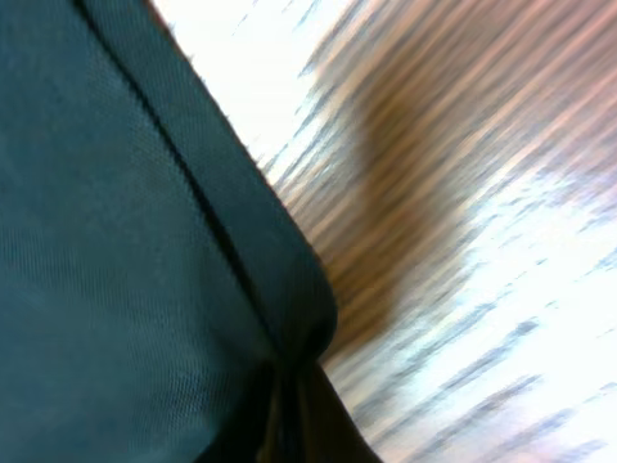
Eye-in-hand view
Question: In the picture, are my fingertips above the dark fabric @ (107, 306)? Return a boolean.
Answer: False.

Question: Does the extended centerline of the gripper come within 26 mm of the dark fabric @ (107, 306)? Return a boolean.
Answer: false

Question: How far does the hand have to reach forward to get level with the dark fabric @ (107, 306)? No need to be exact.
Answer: 0.01 m more.

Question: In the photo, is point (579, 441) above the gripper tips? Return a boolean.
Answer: False.

